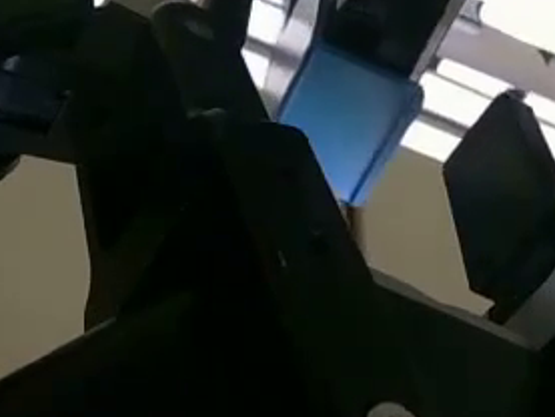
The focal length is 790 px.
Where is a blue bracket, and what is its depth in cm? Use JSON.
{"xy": [355, 109], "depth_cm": 13.4}
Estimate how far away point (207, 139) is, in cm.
8.4
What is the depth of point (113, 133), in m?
0.097
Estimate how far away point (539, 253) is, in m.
0.116
